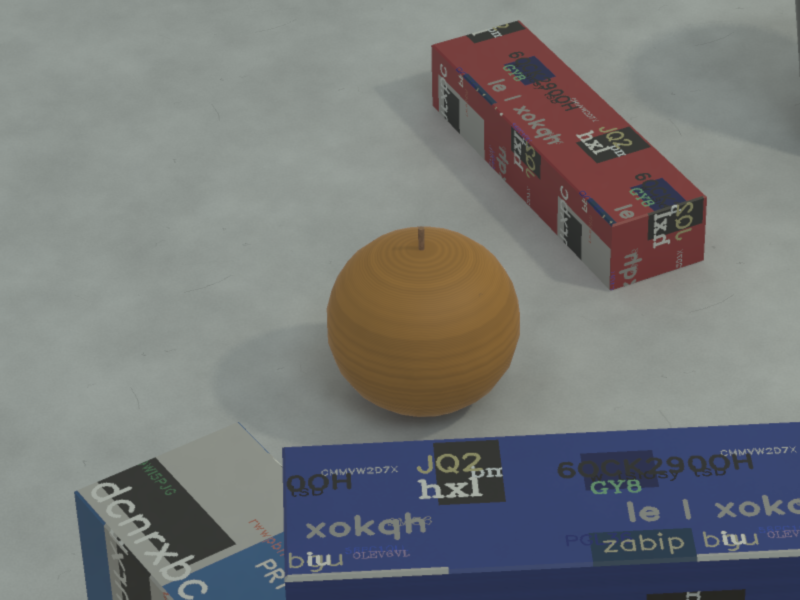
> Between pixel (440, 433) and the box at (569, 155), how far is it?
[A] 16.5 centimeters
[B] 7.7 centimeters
A
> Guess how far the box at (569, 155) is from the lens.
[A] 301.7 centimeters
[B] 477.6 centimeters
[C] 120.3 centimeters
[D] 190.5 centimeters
C
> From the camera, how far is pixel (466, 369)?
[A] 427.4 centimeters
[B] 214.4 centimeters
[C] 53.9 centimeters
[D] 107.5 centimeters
D
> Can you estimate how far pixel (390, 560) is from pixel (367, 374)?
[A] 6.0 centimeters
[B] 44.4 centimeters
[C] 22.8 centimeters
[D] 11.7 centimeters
B
